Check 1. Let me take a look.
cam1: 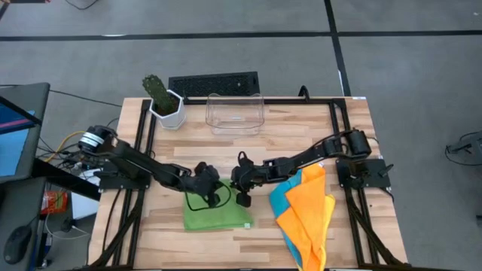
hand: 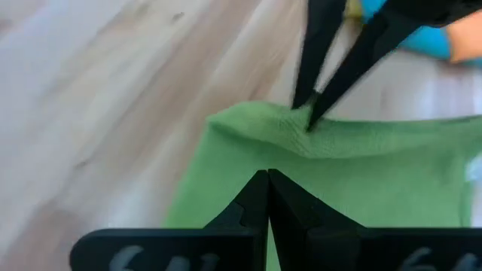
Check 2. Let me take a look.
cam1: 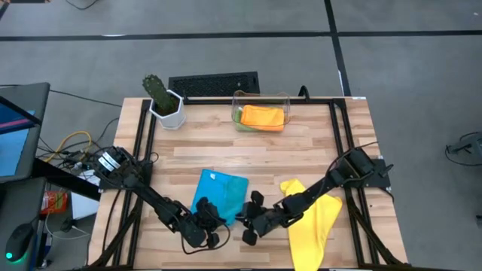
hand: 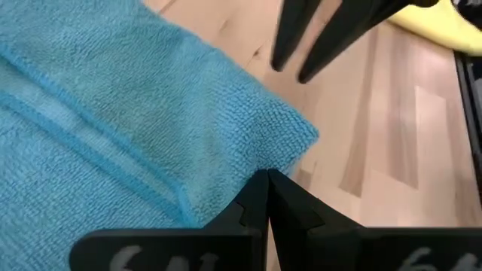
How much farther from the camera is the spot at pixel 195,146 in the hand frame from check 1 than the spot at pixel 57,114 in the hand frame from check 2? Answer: 3.7 cm
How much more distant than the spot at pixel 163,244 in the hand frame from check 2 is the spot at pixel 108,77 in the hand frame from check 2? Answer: approx. 10.0 cm
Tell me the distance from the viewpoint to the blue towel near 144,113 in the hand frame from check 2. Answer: approx. 13.3 cm
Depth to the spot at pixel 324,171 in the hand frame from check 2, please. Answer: approx. 15.5 cm
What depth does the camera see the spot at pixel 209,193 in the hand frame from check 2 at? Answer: approx. 11.3 cm
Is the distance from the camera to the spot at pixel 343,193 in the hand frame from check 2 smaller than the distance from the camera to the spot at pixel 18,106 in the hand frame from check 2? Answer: no
